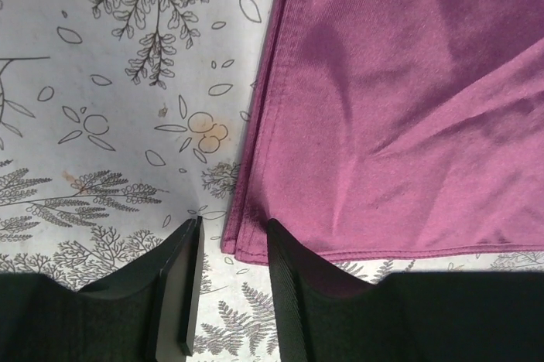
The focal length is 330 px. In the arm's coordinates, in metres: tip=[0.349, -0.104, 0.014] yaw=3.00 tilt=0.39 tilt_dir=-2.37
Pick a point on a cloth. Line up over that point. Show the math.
Cloth: pixel (403, 156)
Spot straight below the gripper: (231, 217)
Gap right in the image ≈ 0.084 m
Gap up in the image ≈ 0.021 m
Image right, in the arm's axes = (cos(yaw), sin(yaw)) = (cos(3.00), sin(3.00)) = (-0.990, 0.141)
Image up, in the arm's axes = (-sin(yaw), cos(yaw)) = (-0.141, -0.990)
Move = gap right * image right + gap up * image up = 0.084 * (-0.990, 0.141) + 0.021 * (-0.141, -0.990) = (-0.086, -0.009) m
New position = tip + move = (0.349, -0.104) + (-0.086, -0.009) = (0.263, -0.113) m
Distance to move = sqrt((-0.086)^2 + (-0.009)^2) = 0.086 m
Lined up already (within 0.02 m)? 0.086 >= 0.02, so no
